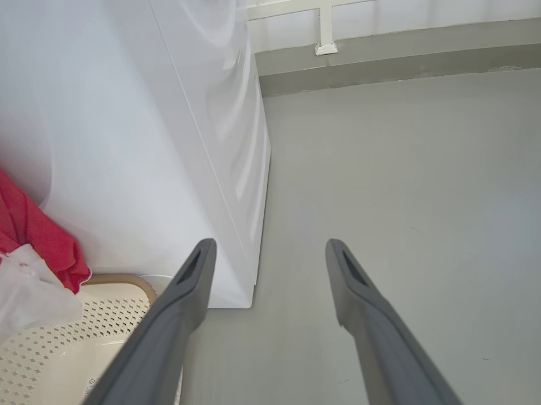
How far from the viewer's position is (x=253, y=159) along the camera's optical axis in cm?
45.7

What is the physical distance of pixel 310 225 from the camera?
507mm

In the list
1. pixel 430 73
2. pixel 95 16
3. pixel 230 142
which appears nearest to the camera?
pixel 95 16

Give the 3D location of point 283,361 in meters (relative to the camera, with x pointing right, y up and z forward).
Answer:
(0.017, -0.209, 0.363)

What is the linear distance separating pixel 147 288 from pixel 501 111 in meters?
0.785

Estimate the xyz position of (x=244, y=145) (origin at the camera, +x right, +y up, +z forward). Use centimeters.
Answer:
(-3.8, 8.2, 39.5)

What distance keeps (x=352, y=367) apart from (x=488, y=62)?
0.837m

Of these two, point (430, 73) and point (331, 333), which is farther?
point (430, 73)

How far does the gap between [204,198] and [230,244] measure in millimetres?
88

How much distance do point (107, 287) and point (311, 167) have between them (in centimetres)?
44.0

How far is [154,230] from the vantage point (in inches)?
10.44

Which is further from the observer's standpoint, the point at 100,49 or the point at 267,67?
the point at 267,67

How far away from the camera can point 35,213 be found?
0.238m

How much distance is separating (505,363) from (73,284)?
497 mm

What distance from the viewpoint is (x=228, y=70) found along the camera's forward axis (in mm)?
332

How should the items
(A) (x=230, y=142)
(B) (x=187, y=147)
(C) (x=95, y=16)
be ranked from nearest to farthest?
(C) (x=95, y=16)
(B) (x=187, y=147)
(A) (x=230, y=142)

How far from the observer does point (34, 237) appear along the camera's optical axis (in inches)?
9.35

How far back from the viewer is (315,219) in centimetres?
51.5

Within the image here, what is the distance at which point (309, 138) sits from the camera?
0.674m

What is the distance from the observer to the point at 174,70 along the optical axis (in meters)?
0.192

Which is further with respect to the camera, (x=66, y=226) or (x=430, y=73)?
(x=430, y=73)

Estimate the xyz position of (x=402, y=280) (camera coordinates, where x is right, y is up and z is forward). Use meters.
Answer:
(0.192, -0.115, 0.410)

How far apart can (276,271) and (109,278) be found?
0.802 feet
